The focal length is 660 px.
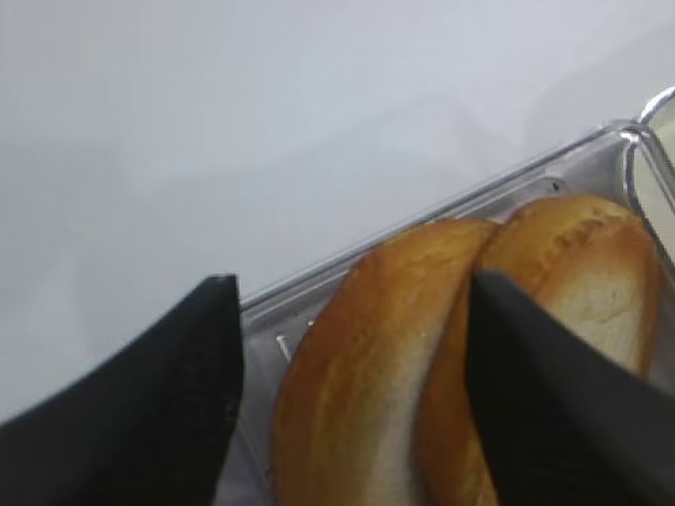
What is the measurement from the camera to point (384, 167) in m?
0.221

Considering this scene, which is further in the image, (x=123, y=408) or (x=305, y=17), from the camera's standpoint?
(x=305, y=17)

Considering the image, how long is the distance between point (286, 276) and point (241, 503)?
0.232 ft

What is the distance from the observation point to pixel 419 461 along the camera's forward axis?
6.27 inches

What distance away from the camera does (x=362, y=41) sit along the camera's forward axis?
0.729ft

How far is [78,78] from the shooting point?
0.218 meters

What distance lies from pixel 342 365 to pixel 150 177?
106 mm

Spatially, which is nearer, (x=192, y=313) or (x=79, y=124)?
(x=192, y=313)

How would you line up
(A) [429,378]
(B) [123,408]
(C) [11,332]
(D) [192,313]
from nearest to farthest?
(B) [123,408], (D) [192,313], (A) [429,378], (C) [11,332]

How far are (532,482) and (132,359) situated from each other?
0.054 metres

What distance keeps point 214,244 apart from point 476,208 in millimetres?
88

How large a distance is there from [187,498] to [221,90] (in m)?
0.156

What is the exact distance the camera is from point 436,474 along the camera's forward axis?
0.517ft

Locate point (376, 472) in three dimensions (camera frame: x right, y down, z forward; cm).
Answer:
(0.9, 4.8, 15.4)

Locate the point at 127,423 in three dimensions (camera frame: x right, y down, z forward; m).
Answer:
(-0.022, 0.018, 0.073)

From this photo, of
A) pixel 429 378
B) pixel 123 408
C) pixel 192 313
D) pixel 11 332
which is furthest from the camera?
pixel 11 332

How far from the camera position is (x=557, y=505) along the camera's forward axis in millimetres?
80

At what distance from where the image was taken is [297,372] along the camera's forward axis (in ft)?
0.505

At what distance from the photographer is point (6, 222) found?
0.215 m

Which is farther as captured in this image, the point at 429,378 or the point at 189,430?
the point at 429,378

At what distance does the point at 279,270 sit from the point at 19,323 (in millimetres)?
82

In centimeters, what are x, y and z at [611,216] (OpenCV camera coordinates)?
(7.0, -0.9, 16.9)

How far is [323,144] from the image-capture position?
0.221 meters
